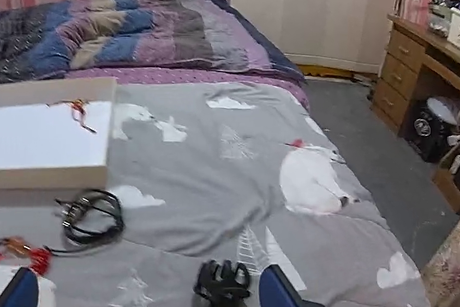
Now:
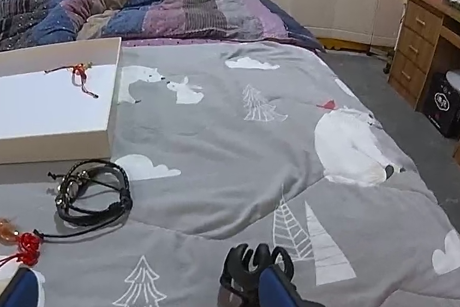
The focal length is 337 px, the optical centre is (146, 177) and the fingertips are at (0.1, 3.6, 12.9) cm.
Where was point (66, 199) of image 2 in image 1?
[71, 222]
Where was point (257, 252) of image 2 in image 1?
[223, 267]
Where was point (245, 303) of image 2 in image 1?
[212, 306]
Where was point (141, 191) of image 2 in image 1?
[132, 217]
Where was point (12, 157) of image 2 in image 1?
[23, 183]
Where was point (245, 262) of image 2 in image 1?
[214, 274]
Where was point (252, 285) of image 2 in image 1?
[219, 292]
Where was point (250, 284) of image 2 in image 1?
[217, 291]
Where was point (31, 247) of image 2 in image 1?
[43, 259]
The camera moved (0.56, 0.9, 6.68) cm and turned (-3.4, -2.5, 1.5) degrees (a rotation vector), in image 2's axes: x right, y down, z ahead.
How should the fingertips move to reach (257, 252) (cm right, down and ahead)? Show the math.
In image 1: (223, 267)
Lens distortion: too large to triangulate
Estimated depth ≈ 20.8 cm
Right of the camera ≈ 7.2 cm
Down from the camera ≈ 4.9 cm
Offset = (right, down, depth) − fingertips = (7.2, 4.9, 20.8) − (0.1, 3.6, 12.9) = (7.1, 1.3, 7.9) cm
Is that point where the fingertips would close? no
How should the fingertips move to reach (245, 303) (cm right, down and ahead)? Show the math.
In image 1: (212, 306)
Lens distortion: large, but it has little effect on this depth
Without the rotation = (212, 306) rotated by (3.4, 2.5, -1.5) degrees = (229, 283)
Shift in y = 283 − 303 = -20 px
Pixels from centre = 283 − 177 = 106 px
Depth = (focal length × move down − pixels from centre × move ahead) / shift = (337 × 0.9 − 106 × 6.68) / (-20) = (303.3 − 708.08) / (-20) = -404.78 / (-20) = 20.2 cm
Right of the camera ≈ 6.5 cm
Down from the camera ≈ 8.3 cm
Offset = (right, down, depth) − fingertips = (6.5, 8.3, 20.2) − (0.1, 3.6, 12.9) = (6.4, 4.7, 7.3) cm
Is that point where the fingertips would close? no
